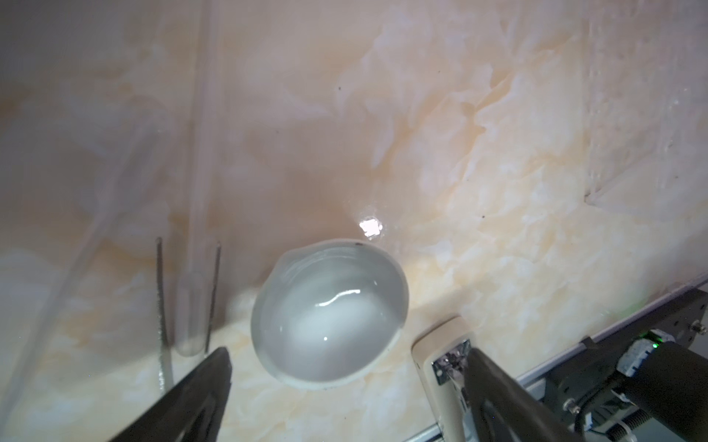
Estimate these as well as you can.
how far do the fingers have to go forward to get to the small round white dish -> 2.8 cm ahead.
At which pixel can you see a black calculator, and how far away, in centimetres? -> There isn't a black calculator in this view.
